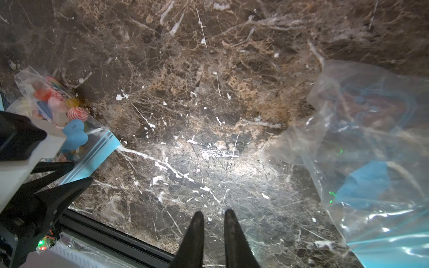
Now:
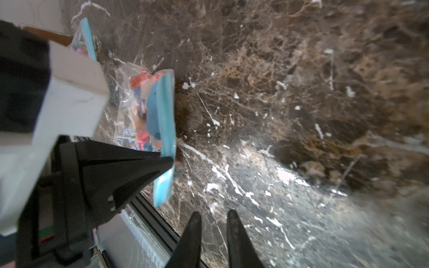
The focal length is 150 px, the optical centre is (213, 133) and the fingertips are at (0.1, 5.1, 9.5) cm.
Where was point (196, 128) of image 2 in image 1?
[135, 133]
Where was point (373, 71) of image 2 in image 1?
[236, 84]
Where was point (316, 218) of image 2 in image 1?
[227, 176]
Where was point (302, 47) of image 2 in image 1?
[201, 70]
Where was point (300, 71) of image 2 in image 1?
[202, 85]
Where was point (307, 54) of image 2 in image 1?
[204, 74]
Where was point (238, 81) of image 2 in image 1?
[164, 92]
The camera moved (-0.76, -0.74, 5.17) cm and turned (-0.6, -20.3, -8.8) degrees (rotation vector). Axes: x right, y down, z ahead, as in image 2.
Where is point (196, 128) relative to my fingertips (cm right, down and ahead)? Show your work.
Match in image 1: (135, 133)
Lens distortion: small
Without the rotation = (135, 133) rotated by (0.6, 20.3, 8.8) degrees = (195, 125)
Shift in y = 125 - 128 = -3 px, too small to triangulate
Estimated depth ≈ 17.6 cm
Right of the camera = (x - centre x) · depth / focal length = (196 - 213) · 17.6 / 150 = -2.0 cm
Down from the camera = (y - centre y) · depth / focal length = (128 - 133) · 17.6 / 150 = -0.6 cm
Offset = (right, down, depth) - fingertips = (-2.0, -0.6, 17.6) - (0.1, 5.1, 9.5) = (-2.1, -5.7, 8.1) cm
Is that point where the fingertips would close? no
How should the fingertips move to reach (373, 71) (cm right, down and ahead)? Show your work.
Match in image 1: (236, 84)
Lens distortion: small
Without the rotation = (236, 84) rotated by (0.6, 20.3, 8.8) degrees = (305, 84)
Shift in x = 305 - 373 = -68 px
Pixels from centre = 305 - 213 = 92 px
Depth = (focal length · move right - pixels from centre · move ahead) / shift = (150 · (-0.76) - 92 · 5.17) / (-68) = (-114 - 475.64) / (-68) = -589.64 / (-68) = 8.7 cm
Right of the camera ≈ 9.3 cm
Down from the camera ≈ -3.4 cm
Offset = (right, down, depth) - fingertips = (9.3, -3.4, 8.7) - (0.1, 5.1, 9.5) = (9.2, -8.5, -0.8) cm
Is that point where the fingertips would close? no
